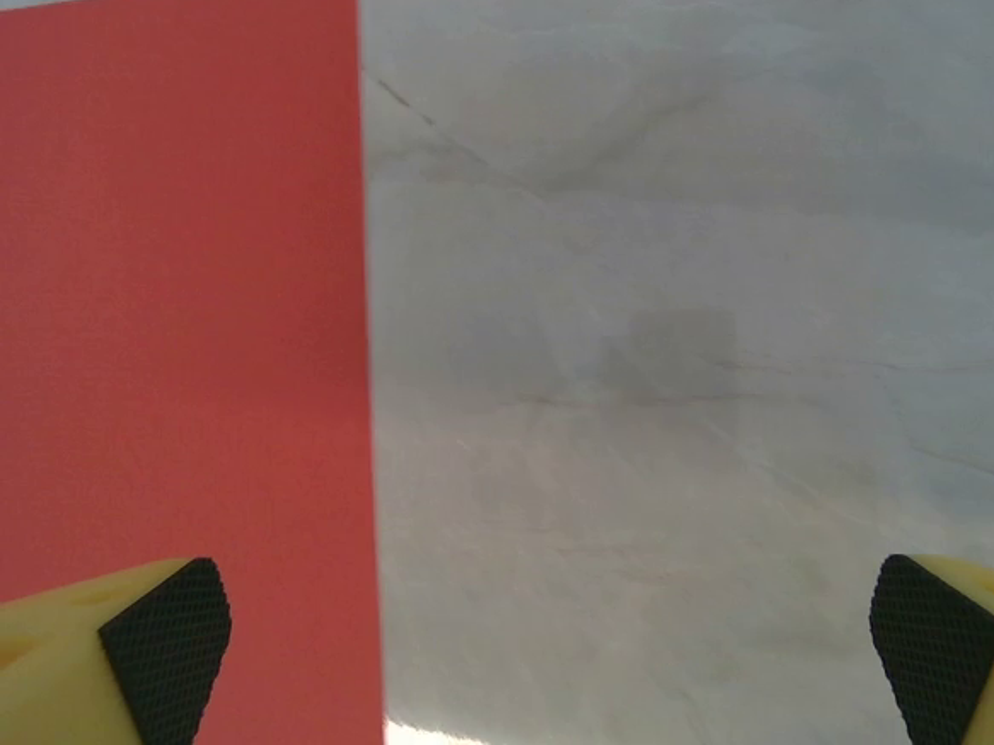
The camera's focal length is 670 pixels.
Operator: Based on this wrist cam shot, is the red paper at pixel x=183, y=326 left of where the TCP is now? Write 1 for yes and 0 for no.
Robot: 1
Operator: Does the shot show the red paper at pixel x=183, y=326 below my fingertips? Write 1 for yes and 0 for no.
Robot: 0.
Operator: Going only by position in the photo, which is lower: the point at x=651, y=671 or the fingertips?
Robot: The point at x=651, y=671 is lower in the photo.
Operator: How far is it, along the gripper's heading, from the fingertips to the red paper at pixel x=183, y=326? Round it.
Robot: The red paper at pixel x=183, y=326 is 3 in ahead.
